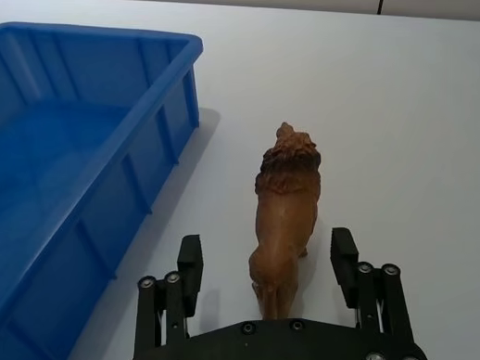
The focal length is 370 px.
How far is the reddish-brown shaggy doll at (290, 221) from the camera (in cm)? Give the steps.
True size ≈ 3.0 cm
Opposite edges: (255, 219), (315, 223)
Size in pixels = √((315 − 255)² + (223 − 219)²) = 60 px
Depth = focal length × true size / size in pixels = 370 × 3.0 / 60 = 18.5 cm
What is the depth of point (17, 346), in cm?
13.6
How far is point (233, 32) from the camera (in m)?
0.446
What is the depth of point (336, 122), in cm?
31.0
